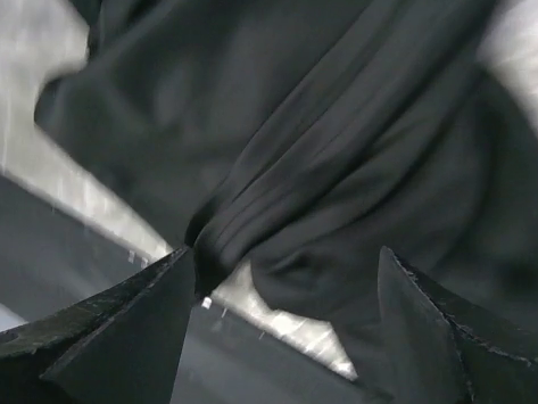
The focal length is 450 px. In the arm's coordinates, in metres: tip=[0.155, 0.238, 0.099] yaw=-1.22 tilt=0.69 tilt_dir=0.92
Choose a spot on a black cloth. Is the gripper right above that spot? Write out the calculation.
Black cloth: at (284, 98)
Spot straight below the gripper: (355, 198)
Gap right in the image ≈ -0.042 m
Gap up in the image ≈ 0.045 m
Image right, in the arm's axes = (cos(yaw), sin(yaw)) = (cos(-1.22), sin(-1.22)) = (0.344, -0.939)
Image up, in the arm's axes = (-sin(yaw), cos(yaw)) = (0.939, 0.344)
Move = gap right · image right + gap up · image up = -0.042 · (0.344, -0.939) + 0.045 · (0.939, 0.344) = (0.028, 0.055) m
Goal = tip + move = (0.155, 0.238) + (0.028, 0.055) = (0.183, 0.293) m
Length of the move = √(0.028² + 0.055²) = 0.062 m
Lined up (within 0.02 m)? 0.062 ≥ 0.02, so no
